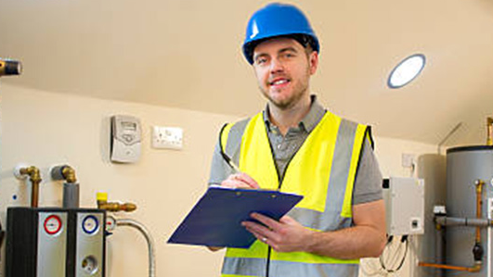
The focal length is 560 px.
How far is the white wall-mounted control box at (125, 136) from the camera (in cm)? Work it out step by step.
Edge pixels: (125, 115), (125, 164)
Physical size ≈ 20.2 cm
Size in the image = 164 - 115 = 49 px
Distance from the camera = focal length × physical size / size in the image = 560 × 20.2 / 49 = 230.9 cm
